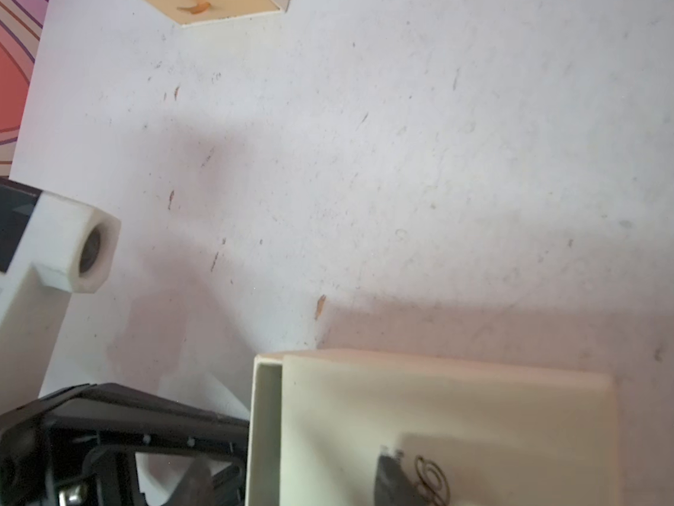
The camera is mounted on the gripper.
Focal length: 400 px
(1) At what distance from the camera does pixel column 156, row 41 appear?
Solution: 0.260 m.
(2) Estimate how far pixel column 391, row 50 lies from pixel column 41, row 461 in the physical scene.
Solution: 0.182 m.
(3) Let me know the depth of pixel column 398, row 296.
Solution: 0.142 m.
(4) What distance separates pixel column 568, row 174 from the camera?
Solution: 0.120 m.
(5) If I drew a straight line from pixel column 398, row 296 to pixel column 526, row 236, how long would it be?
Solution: 0.043 m.
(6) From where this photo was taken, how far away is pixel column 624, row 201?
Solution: 0.113 m.
